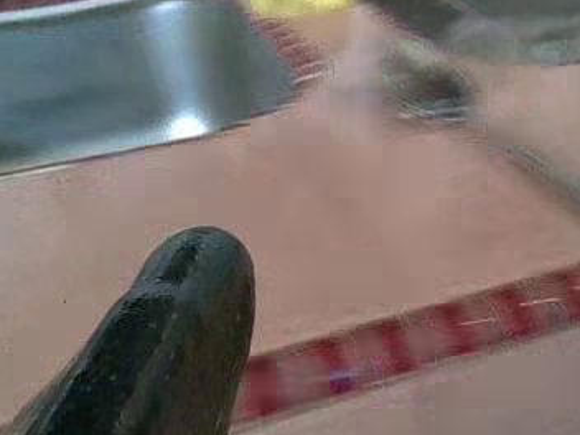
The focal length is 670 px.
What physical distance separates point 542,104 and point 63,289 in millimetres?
217

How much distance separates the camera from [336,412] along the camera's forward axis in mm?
185

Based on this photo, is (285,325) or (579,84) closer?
(285,325)

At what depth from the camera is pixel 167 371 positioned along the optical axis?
0.07 meters

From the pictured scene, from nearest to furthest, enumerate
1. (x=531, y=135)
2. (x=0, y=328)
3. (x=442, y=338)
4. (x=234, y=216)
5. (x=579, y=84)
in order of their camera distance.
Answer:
(x=442, y=338) → (x=0, y=328) → (x=234, y=216) → (x=531, y=135) → (x=579, y=84)

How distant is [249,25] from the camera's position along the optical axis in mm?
484

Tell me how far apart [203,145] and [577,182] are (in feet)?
0.52

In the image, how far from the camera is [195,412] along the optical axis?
0.08 m

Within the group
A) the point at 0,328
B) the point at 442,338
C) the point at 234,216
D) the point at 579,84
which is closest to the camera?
the point at 442,338

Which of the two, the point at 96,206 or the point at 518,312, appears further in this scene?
the point at 96,206

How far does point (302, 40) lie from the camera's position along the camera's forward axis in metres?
0.41

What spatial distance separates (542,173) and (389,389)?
11.3 cm

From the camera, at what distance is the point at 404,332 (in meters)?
0.19

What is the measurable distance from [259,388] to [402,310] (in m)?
0.05

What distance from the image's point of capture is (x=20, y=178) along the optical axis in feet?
0.95

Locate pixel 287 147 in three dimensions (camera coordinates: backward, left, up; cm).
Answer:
(-28.9, 0.1, 3.0)

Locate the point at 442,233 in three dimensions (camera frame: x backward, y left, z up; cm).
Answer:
(-22.2, -5.2, -0.5)

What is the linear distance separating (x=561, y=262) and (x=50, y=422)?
17.4cm

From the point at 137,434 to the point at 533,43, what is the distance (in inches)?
25.29

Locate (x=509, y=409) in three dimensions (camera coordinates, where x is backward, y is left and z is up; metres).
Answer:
(-0.208, -0.071, -0.062)

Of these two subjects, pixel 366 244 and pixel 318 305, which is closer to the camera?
pixel 318 305

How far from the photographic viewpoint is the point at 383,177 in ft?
0.84

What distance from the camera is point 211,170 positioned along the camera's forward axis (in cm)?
27.8
